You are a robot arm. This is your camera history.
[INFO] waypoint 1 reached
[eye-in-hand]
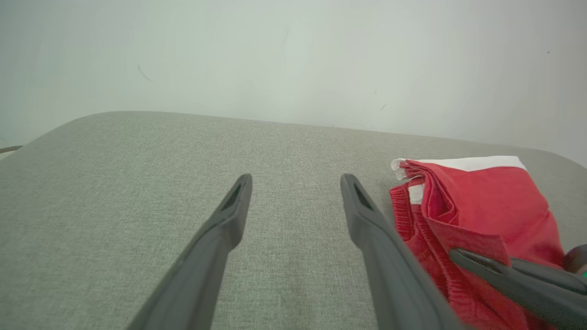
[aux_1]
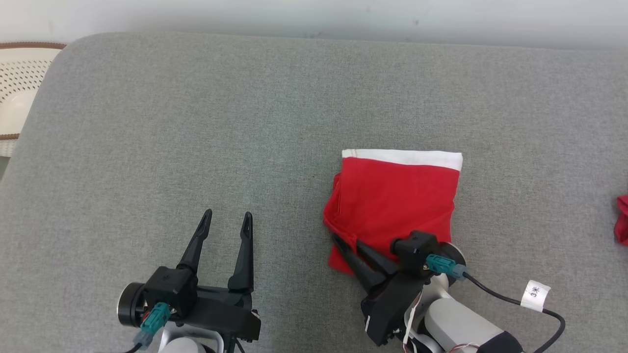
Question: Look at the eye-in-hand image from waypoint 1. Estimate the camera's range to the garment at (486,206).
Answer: 7.3 inches

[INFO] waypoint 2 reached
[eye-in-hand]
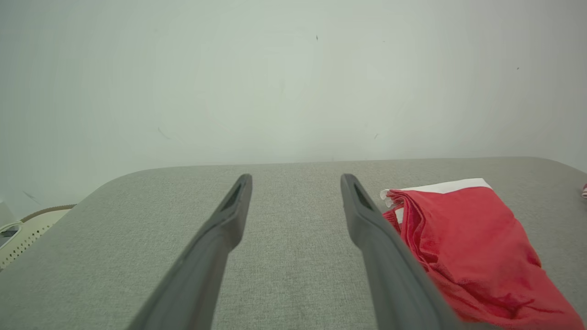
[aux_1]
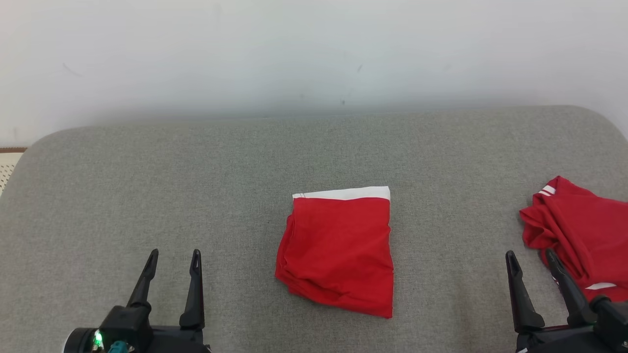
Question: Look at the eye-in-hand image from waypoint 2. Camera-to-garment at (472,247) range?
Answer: 7.8 inches

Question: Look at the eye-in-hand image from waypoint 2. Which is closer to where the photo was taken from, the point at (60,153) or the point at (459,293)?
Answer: the point at (459,293)

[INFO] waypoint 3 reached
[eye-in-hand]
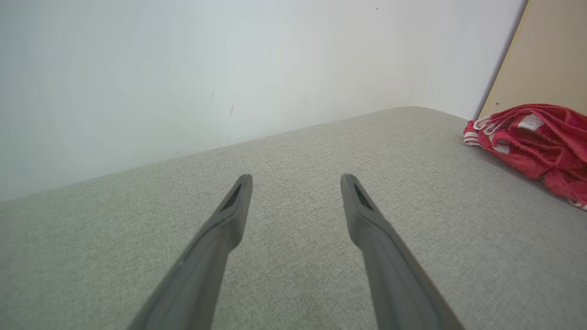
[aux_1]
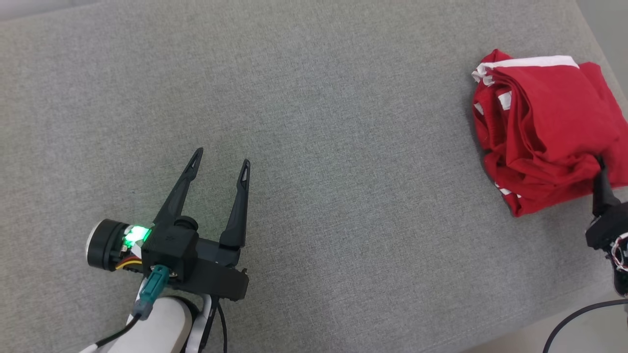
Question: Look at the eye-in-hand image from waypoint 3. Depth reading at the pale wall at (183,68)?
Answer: 14.8 inches

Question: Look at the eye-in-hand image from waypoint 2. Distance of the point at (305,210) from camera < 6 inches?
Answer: no

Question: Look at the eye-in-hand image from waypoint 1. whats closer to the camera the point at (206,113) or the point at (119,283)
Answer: the point at (119,283)

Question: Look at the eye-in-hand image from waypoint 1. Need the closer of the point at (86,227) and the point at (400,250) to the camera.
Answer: the point at (400,250)

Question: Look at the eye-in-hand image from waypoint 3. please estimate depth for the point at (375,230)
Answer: 2.9 inches

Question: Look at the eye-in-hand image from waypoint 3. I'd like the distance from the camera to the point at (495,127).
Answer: 11.4 inches

